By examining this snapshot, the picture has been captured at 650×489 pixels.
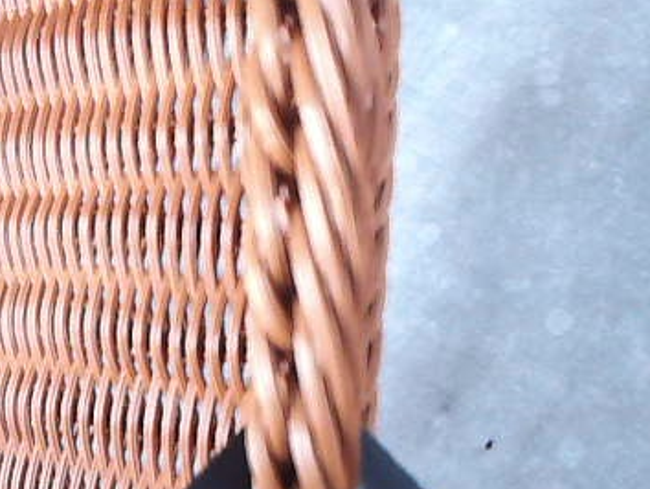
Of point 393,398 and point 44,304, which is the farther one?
point 393,398

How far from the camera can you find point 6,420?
8.96 inches

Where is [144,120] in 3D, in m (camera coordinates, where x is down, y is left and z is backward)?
(-0.030, 0.044, -0.203)

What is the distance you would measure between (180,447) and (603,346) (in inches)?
8.42

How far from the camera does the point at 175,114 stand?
198 millimetres

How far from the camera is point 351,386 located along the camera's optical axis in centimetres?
10.1

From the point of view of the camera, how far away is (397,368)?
1.241 ft

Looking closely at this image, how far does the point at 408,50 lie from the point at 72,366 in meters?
0.285

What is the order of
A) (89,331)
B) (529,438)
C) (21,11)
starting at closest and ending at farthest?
(89,331) < (21,11) < (529,438)

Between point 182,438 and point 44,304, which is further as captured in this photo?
point 44,304

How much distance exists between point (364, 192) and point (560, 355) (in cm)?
26.9

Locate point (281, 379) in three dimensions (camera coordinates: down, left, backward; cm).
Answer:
(1.7, 0.5, -10.2)

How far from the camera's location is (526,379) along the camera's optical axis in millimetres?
352

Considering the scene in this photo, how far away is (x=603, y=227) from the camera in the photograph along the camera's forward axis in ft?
1.187

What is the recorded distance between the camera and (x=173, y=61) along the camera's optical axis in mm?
199

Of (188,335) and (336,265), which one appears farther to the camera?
(188,335)

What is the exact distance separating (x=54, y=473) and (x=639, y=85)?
299mm

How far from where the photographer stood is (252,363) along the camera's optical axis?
0.103m

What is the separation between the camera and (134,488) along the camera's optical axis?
196 mm

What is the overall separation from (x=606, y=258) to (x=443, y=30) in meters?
0.153

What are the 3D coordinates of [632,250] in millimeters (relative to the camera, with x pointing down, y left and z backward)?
(3, -130, -353)

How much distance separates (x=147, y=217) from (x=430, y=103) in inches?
9.88

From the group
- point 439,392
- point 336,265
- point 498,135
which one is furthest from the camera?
point 498,135
